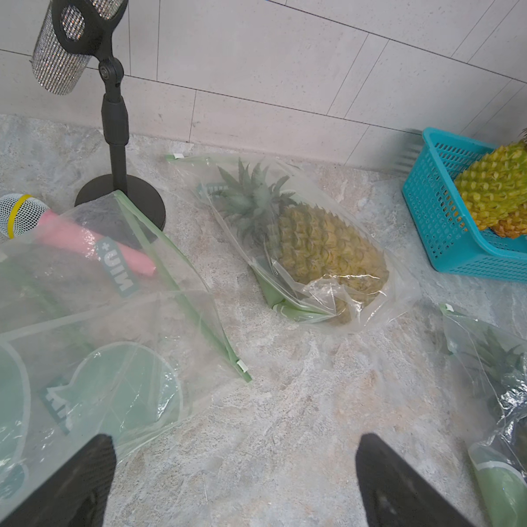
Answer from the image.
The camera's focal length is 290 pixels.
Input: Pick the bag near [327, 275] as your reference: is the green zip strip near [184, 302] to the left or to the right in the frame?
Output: left
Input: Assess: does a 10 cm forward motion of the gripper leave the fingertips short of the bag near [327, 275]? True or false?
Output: true
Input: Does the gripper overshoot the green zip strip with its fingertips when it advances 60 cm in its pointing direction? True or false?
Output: true
